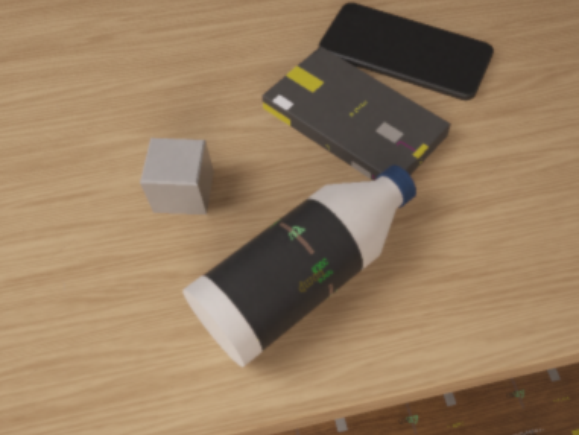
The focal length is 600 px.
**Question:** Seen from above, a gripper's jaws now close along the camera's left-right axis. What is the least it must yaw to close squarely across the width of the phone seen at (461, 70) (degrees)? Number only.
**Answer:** 60

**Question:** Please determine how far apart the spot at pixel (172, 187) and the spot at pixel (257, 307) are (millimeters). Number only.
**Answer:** 131

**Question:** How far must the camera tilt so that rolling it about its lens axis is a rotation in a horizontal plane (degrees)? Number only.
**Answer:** 33

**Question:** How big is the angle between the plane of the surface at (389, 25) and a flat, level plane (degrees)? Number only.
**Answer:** 0

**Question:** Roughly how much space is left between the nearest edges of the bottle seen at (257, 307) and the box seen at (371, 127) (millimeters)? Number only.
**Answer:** 6

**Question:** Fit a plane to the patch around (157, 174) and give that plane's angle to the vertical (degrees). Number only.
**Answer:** 88

